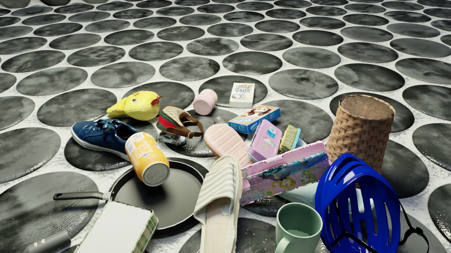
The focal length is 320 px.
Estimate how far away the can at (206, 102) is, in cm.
110.7
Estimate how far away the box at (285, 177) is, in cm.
71.5
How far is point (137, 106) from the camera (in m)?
1.03
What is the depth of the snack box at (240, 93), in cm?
118.9
